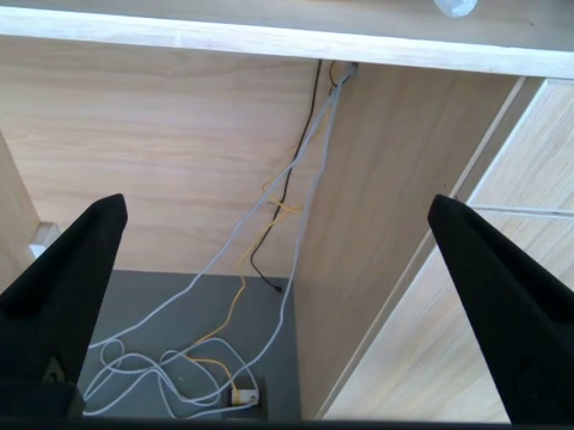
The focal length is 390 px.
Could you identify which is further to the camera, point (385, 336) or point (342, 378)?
point (342, 378)

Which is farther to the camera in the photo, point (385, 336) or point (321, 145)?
point (321, 145)

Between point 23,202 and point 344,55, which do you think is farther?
point 23,202

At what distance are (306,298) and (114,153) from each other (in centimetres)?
57.0

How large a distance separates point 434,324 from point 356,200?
21.9 centimetres

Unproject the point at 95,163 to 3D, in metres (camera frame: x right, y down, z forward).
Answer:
(-0.446, -0.121, 0.875)

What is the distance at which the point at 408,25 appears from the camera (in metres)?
0.253

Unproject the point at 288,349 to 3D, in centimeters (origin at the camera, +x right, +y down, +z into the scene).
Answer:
(0.2, 36.1, 105.2)

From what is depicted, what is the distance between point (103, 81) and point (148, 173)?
0.234m

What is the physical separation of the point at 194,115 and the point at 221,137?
76 mm

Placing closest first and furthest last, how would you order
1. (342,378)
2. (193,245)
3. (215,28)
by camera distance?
(215,28) → (342,378) → (193,245)

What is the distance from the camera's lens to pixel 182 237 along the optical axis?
1.064m

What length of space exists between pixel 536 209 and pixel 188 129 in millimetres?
654

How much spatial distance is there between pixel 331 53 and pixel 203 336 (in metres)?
0.939

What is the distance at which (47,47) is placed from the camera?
0.696m

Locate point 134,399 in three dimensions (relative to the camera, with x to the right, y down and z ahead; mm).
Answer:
(-375, 454, 924)

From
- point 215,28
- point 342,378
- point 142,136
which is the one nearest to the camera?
point 215,28

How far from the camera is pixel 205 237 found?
106.6cm

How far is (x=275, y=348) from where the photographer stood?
1.050 m

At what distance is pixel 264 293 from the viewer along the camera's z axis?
1.145 metres

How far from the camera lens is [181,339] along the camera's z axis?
3.368 ft

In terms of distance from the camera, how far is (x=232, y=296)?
1.123m

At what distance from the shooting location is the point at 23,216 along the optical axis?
91.7 centimetres
